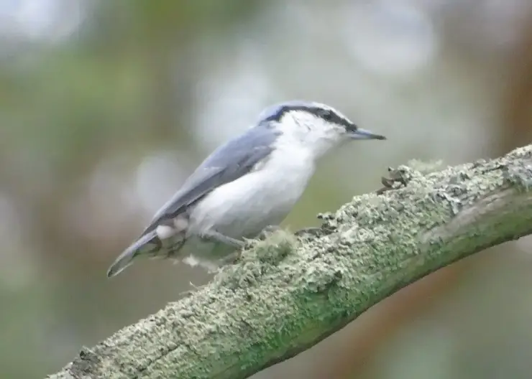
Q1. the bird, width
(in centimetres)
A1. 3.9

